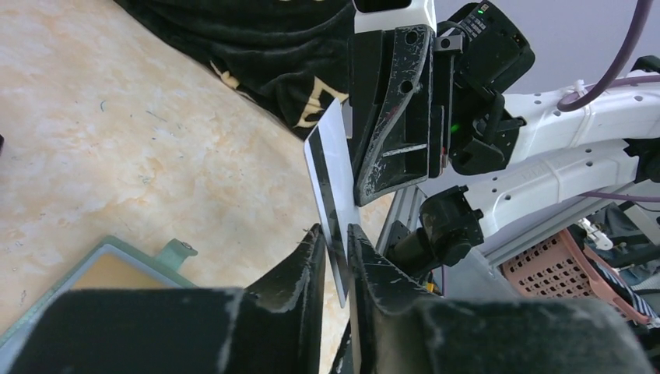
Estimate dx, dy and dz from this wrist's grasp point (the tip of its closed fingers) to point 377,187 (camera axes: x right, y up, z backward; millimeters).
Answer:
(24, 19, -45)

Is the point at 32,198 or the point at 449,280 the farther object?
the point at 449,280

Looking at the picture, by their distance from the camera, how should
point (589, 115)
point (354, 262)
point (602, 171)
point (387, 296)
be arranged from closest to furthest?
point (387, 296), point (354, 262), point (589, 115), point (602, 171)

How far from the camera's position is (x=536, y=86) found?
63.6 centimetres

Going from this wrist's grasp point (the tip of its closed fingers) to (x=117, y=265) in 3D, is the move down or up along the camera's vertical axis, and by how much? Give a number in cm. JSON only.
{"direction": "down", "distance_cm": 4.1}

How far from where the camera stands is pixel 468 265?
28.31 inches

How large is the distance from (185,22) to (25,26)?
0.636ft

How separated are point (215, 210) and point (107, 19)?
1.029ft

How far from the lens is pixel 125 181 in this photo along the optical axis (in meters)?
0.316

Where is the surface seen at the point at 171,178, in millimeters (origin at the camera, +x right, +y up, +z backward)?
(-174, 10, -355)

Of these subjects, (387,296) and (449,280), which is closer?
(387,296)

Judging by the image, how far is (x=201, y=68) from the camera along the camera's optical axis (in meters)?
0.523

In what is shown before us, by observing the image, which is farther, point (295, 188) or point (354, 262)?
point (295, 188)

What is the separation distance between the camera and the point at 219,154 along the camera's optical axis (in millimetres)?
427

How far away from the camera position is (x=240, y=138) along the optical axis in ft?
1.568

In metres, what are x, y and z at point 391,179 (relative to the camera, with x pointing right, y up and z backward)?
(0.036, 0.005, -0.215)

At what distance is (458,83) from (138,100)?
1.153ft

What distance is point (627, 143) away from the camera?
393 millimetres

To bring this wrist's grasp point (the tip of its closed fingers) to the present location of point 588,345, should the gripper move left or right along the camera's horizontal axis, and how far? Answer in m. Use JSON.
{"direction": "right", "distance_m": 0.023}

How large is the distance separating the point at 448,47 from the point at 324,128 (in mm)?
134

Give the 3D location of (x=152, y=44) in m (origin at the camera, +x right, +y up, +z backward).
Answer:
(-0.260, 0.202, -0.475)

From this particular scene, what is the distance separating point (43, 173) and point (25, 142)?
3.3 cm

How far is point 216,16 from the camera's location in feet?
1.630

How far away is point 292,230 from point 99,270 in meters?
0.221

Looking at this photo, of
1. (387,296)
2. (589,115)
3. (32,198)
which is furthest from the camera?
(589,115)

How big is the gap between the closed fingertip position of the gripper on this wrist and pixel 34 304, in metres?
0.217

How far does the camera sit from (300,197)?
1.597ft
